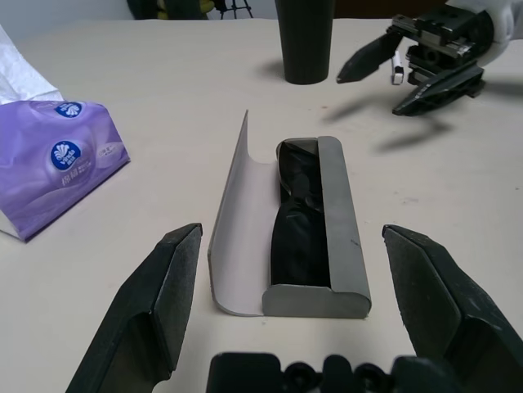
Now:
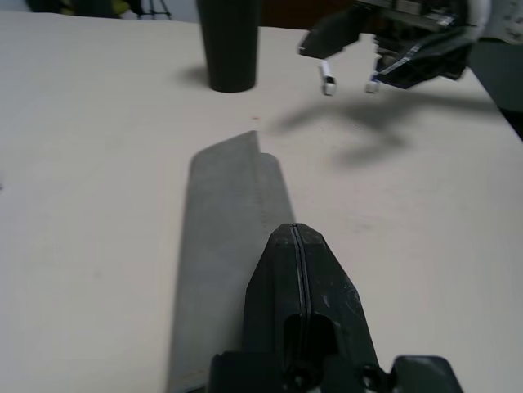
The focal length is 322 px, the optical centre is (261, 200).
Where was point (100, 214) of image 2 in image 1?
[197, 182]
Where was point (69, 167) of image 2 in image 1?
[174, 147]
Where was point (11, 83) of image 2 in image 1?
[127, 82]
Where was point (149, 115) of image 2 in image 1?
[233, 105]
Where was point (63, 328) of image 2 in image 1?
hidden
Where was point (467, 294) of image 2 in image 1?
[499, 259]
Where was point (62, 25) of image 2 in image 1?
[161, 30]
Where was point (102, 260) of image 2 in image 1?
[200, 214]
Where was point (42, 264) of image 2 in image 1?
[159, 215]
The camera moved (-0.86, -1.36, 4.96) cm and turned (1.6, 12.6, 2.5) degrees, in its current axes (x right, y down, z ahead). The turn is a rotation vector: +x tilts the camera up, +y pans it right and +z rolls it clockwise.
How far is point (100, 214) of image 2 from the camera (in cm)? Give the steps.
Same point in image 1: (197, 182)
Lens distortion: small
With the camera's turn undone = (197, 182) rotated by (-1.6, -12.6, -2.5) degrees = (118, 195)
Parallax in y = 195 − 214 = -19 px
Pixels from centre = 195 − 200 = -5 px
Depth = (focal length × move down − pixels from centre × move ahead) / parallax = (322 × (-1.36) − (-5) × 4.96) / (-19) = (-437.92 − (-24.8)) / (-19) = -413.12 / (-19) = 21.7 cm
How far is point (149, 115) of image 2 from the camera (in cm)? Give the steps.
Same point in image 1: (233, 105)
Lens distortion: small
With the camera's turn undone = (233, 105) rotated by (-1.6, -12.6, -2.5) degrees = (155, 114)
Parallax in x = 155 − 149 = 6 px, too small to triangulate
Depth by eye ≈ 33.4 cm
